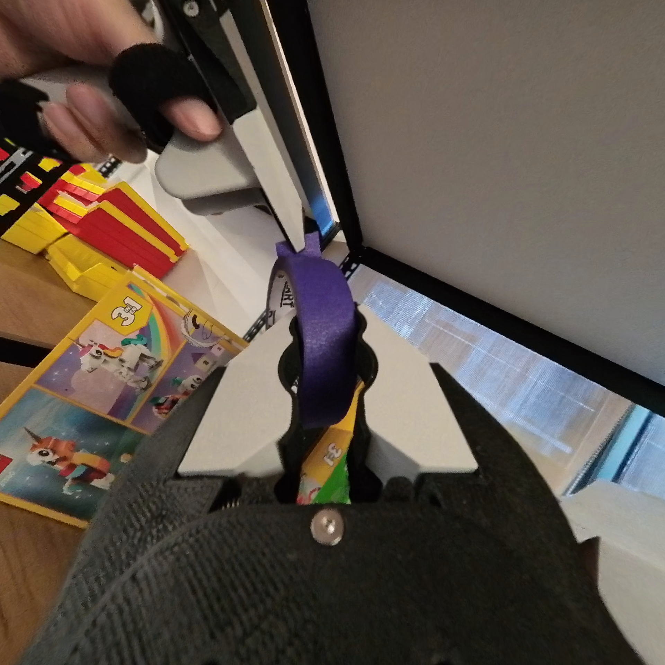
Let me know whether the spot at pixel (382,246) is farther from the camera than 0.4 meters. Answer yes or no.
yes
Roughly how far is the spot at pixel (625,499) from the spot at pixel (382,246) in the actual scene? (Unit: metres) Answer in a sentence.
Taking depth into account, the spot at pixel (625,499) and the spot at pixel (382,246) are 0.690 meters apart.
The spot at pixel (625,499) closer than 1.1 meters to the lens? Answer yes or no.
yes
